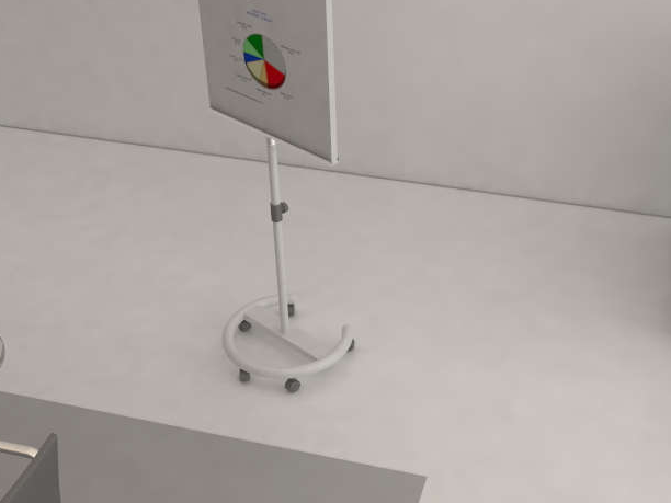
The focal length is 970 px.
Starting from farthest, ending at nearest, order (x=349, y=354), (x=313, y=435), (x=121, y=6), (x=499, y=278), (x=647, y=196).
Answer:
(x=121, y=6), (x=647, y=196), (x=499, y=278), (x=349, y=354), (x=313, y=435)

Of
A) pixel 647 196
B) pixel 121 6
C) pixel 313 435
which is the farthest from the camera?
pixel 121 6

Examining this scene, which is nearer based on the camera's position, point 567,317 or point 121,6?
point 567,317

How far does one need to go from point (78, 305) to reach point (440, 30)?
218 cm

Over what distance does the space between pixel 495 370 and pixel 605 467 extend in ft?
2.14

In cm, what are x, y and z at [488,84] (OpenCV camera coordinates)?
(78, -85, 490)

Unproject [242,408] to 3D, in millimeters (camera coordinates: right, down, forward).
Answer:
(-363, 619, 3898)

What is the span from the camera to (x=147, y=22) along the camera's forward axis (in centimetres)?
535

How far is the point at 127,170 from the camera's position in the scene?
5.56 m

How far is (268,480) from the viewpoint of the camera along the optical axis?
11.7 ft

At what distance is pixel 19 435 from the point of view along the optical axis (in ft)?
12.5

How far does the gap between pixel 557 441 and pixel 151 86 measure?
315 centimetres

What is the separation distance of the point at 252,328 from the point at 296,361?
0.31 meters

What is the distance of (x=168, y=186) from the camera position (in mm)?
5393

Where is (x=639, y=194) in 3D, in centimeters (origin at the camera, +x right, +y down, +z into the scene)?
(159, -30, 496)

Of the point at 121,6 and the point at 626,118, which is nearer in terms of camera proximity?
the point at 626,118

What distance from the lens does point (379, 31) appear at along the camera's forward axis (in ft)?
16.2

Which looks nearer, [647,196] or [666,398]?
[666,398]

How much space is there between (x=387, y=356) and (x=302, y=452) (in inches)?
25.3

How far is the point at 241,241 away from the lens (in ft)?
16.1

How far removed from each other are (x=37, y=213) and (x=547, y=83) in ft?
8.90

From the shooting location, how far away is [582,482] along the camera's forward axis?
3491 millimetres

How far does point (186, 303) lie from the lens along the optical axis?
4495mm
